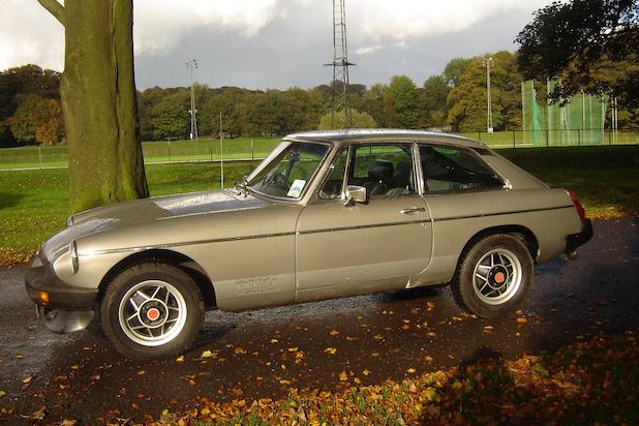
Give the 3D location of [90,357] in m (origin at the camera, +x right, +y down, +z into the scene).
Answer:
(-1.80, 1.13, 5.41)

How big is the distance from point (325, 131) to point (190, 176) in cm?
2600

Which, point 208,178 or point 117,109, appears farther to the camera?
point 208,178

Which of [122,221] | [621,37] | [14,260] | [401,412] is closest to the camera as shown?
[401,412]

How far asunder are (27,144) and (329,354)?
7338 centimetres

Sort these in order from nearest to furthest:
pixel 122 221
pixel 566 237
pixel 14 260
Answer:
pixel 122 221, pixel 566 237, pixel 14 260

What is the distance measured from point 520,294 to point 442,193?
47.8 inches

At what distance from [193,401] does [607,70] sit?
212ft

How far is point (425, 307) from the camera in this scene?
6720mm

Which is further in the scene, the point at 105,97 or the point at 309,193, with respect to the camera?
the point at 105,97

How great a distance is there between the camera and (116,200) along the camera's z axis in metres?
10.4

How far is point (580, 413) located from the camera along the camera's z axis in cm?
410

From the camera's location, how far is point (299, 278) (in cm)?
555

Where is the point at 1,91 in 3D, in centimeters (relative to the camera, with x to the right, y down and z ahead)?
(-3313, -1266, 7168)

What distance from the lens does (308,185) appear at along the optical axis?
5688 millimetres

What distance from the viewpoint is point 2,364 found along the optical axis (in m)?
5.29

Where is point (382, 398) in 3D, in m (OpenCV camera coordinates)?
(0.40, 1.18, 4.38)

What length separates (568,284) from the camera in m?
7.55

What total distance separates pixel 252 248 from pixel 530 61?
2486cm

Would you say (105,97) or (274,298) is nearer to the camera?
(274,298)

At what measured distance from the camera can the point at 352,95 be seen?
77229mm

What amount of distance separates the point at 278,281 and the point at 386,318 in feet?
4.39

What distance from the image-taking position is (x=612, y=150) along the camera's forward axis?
34082mm
